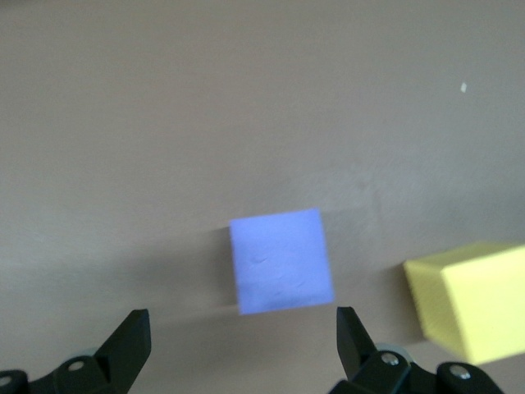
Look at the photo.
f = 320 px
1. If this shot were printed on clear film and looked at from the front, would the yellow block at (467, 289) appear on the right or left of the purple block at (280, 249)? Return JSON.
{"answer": "right"}
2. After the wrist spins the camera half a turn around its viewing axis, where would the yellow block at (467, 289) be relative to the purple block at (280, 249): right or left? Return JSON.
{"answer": "left"}
